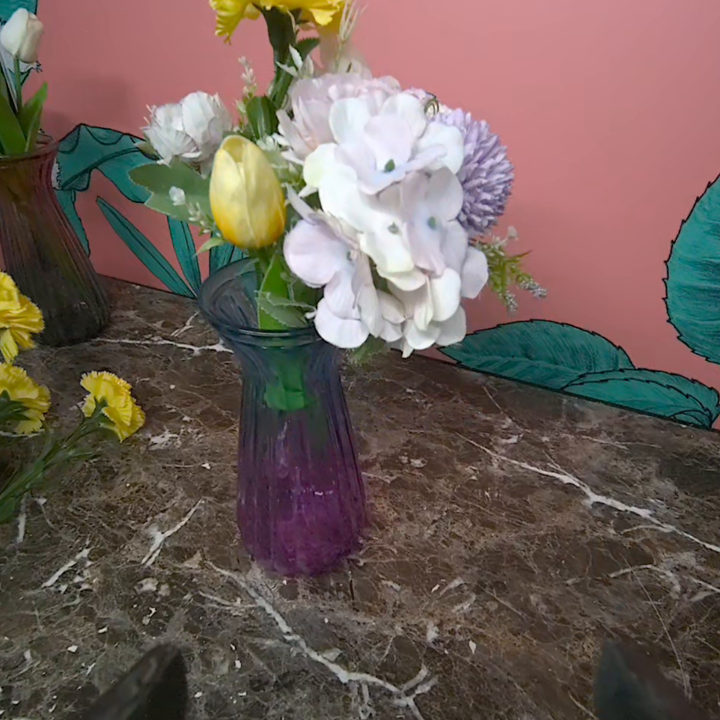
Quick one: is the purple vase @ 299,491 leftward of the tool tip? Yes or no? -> yes
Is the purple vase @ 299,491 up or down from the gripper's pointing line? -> down
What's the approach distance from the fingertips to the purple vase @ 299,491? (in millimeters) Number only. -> 220
